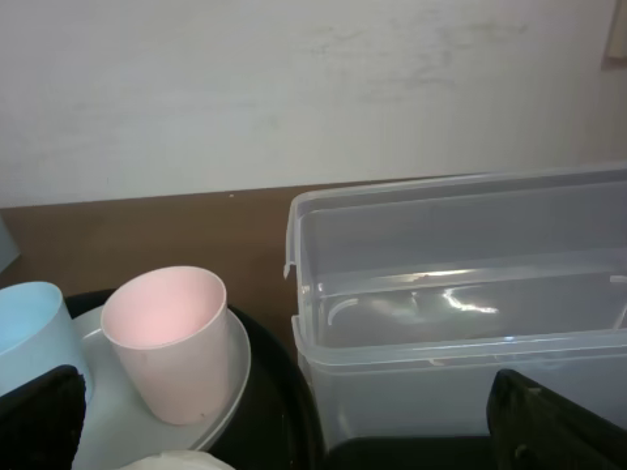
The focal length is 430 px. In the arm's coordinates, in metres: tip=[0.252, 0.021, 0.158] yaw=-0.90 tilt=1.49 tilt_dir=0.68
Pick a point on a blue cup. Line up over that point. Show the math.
Blue cup: pixel (16, 353)
Spot straight below the gripper: below the image
Offset right in the image: about -0.166 m
Offset up in the image: about 0.113 m
Image right, in the arm's axes = (cos(yaw), sin(yaw)) = (cos(-0.90), sin(-0.90)) = (0.622, -0.783)
Image up, in the arm's axes = (-sin(yaw), cos(yaw)) = (0.783, 0.622)
Move = offset right * image right + offset up * image up = -0.166 * (0.622, -0.783) + 0.113 * (0.783, 0.622) = (-0.015, 0.200) m
Goal = tip + move = (0.252, 0.021) + (-0.015, 0.200) = (0.237, 0.221) m
Length of the move = sqrt((-0.015)^2 + 0.200^2) = 0.201 m
Lined up before the move (within 0.02 m)? 0.201 >= 0.02, so no
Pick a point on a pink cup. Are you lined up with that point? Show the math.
Pink cup: pixel (163, 313)
Spot straight below the gripper: below the image
Offset right in the image: about -0.097 m
Offset up in the image: about 0.167 m
Image right, in the arm's axes = (cos(yaw), sin(yaw)) = (cos(-0.90), sin(-0.90)) = (0.622, -0.783)
Image up, in the arm's axes = (-sin(yaw), cos(yaw)) = (0.783, 0.622)
Move = offset right * image right + offset up * image up = -0.097 * (0.622, -0.783) + 0.167 * (0.783, 0.622) = (0.070, 0.180) m
Goal = tip + move = (0.252, 0.021) + (0.070, 0.180) = (0.322, 0.201) m
Length of the move = sqrt(0.070^2 + 0.180^2) = 0.193 m
Lined up (within 0.02 m)? 0.193 >= 0.02, so no
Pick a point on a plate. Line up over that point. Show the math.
Plate: pixel (126, 435)
Spot straight below the gripper: below the image
Offset right in the image: about -0.127 m
Offset up in the image: about 0.116 m
Image right, in the arm's axes = (cos(yaw), sin(yaw)) = (cos(-0.90), sin(-0.90)) = (0.622, -0.783)
Image up, in the arm's axes = (-sin(yaw), cos(yaw)) = (0.783, 0.622)
Move = offset right * image right + offset up * image up = -0.127 * (0.622, -0.783) + 0.116 * (0.783, 0.622) = (0.012, 0.172) m
Goal = tip + move = (0.252, 0.021) + (0.012, 0.172) = (0.264, 0.193) m
Length of the move = sqrt(0.012^2 + 0.172^2) = 0.172 m
Lined up before the move (within 0.02 m)? 0.172 >= 0.02, so no
